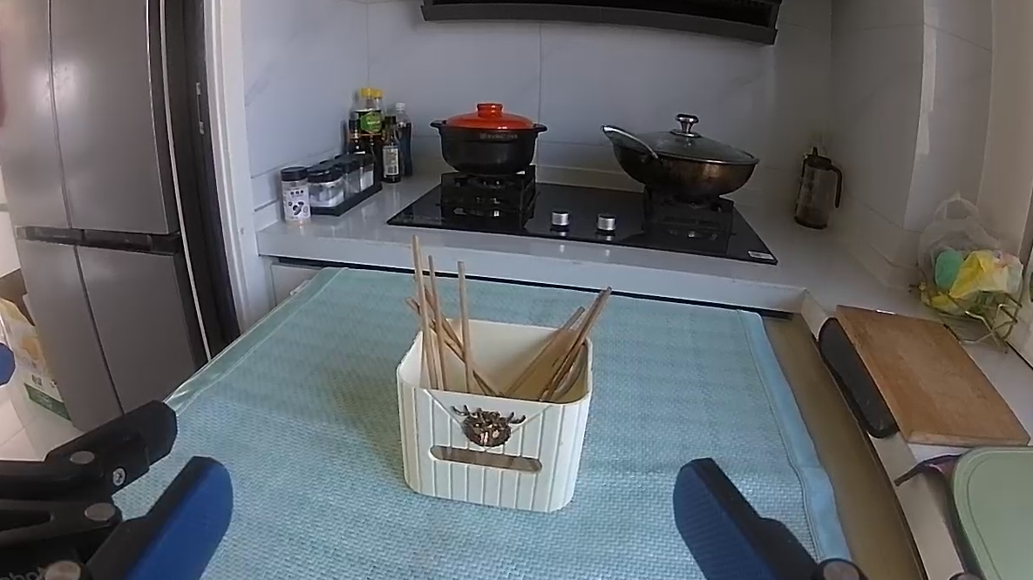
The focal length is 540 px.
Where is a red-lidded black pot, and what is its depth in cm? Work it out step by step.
Pixel: (485, 140)
Edges: (440, 138), (535, 138)
Span in the image = 535 - 440 = 95 px
True span: about 20.1 cm
Distance = focal length * true span / span in the image = 540 * 20.1 / 95 = 114.3 cm
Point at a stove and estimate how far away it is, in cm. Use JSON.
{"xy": [491, 204], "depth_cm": 110.8}
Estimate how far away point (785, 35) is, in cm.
103.6
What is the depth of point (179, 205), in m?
0.96
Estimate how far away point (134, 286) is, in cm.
111.3
